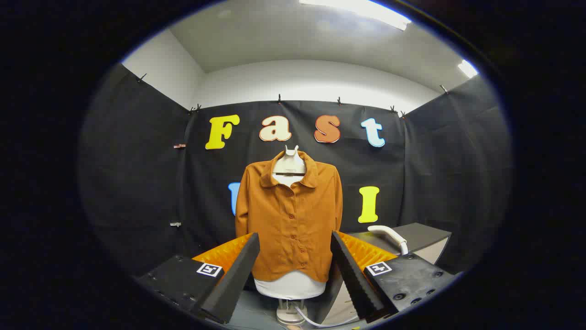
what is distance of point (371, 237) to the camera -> about 56.6cm
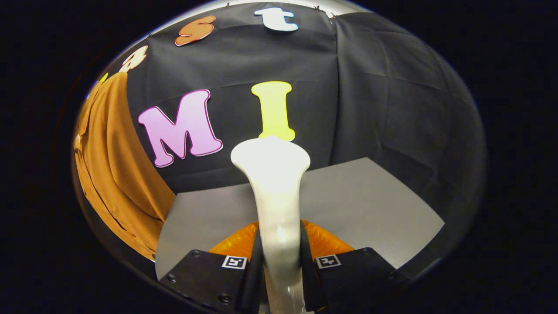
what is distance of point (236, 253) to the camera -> about 7.9cm
